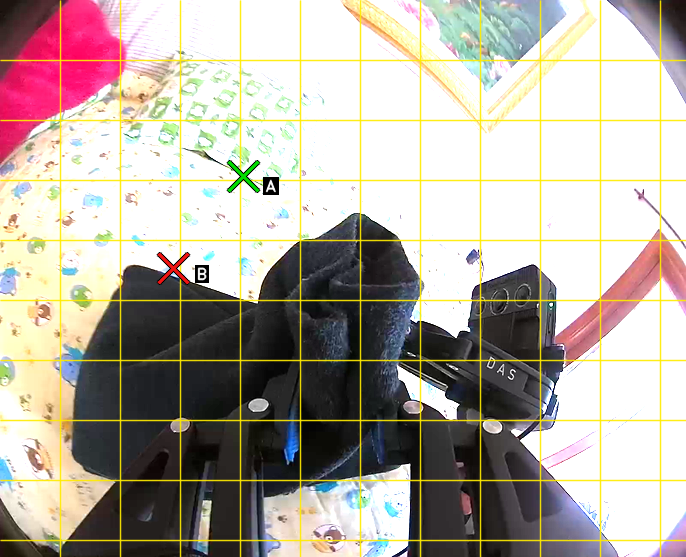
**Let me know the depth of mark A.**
approx. 0.423 metres

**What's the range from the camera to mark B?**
approx. 0.246 metres

